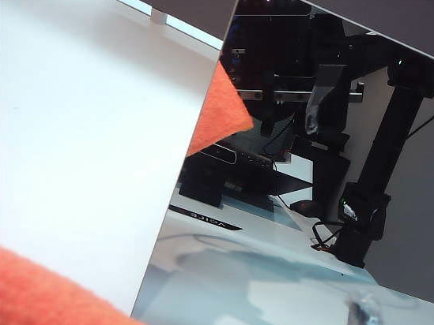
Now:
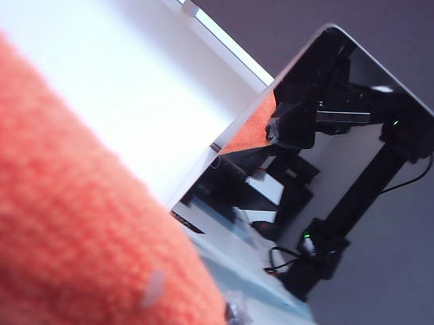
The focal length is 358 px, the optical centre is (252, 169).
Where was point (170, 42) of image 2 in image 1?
[146, 55]
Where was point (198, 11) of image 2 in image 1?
[168, 17]
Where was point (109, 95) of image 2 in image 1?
[98, 124]
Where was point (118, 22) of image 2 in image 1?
[91, 52]
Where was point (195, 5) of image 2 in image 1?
[162, 12]
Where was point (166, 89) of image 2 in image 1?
[153, 102]
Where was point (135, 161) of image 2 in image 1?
[138, 180]
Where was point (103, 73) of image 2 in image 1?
[87, 106]
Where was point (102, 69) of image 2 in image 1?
[85, 102]
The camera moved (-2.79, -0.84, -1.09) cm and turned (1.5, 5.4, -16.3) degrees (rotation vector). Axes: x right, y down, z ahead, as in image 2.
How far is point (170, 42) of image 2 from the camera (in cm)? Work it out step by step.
Match in image 1: (146, 55)
Lens distortion: small
With the camera's turn undone = (146, 55) rotated by (-1.5, -5.4, 16.3) degrees = (146, 32)
Parallax in x = 146 − 170 = -24 px
Pixels from centre = 146 − 252 = -106 px
Depth = (focal length × move right − pixels from centre × move ahead) / parallax = (358 × (-2.79) − (-106) × (-1.09)) / (-24) = (-998.82 − 115.54) / (-24) = -1114.36 / (-24) = 46.4 cm
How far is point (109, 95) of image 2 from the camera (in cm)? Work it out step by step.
Match in image 1: (98, 124)
Lens distortion: small
With the camera's turn undone = (98, 124) rotated by (-1.5, -5.4, 16.3) degrees = (76, 84)
Parallax in x = 76 − 109 = -33 px
Pixels from centre = 76 − 252 = -176 px
Depth = (focal length × move right − pixels from centre × move ahead) / parallax = (358 × (-2.79) − (-176) × (-1.09)) / (-33) = (-998.82 − 191.84) / (-33) = -1190.66 / (-33) = 36.1 cm
